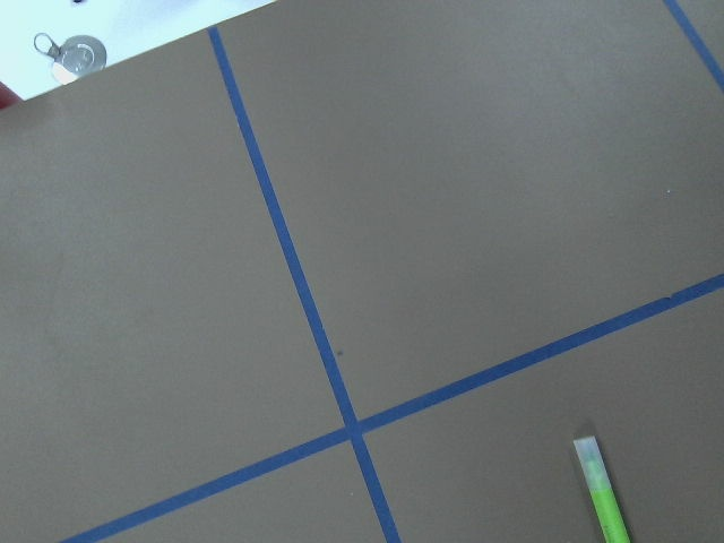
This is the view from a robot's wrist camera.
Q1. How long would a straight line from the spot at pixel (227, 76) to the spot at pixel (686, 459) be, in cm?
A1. approximately 50.5 centimetres

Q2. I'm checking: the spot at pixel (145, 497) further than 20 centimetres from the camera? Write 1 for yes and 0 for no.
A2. 1

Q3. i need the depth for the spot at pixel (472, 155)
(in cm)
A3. approximately 46.0 centimetres

